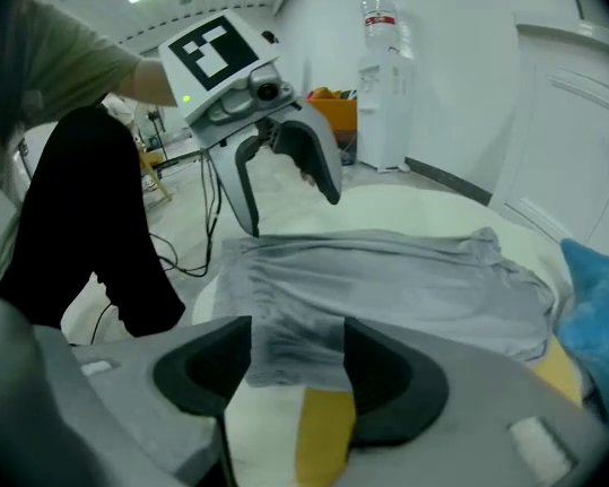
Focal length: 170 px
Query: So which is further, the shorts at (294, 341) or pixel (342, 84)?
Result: Pixel (342, 84)
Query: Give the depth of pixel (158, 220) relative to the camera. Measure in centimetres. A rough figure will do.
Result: 90 centimetres
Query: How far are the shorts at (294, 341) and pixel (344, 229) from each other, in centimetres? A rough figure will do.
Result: 18 centimetres
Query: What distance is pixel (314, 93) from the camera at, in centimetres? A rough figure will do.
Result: 128 centimetres
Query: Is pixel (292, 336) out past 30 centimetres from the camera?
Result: No
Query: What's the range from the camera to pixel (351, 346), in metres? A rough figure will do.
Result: 0.08 metres
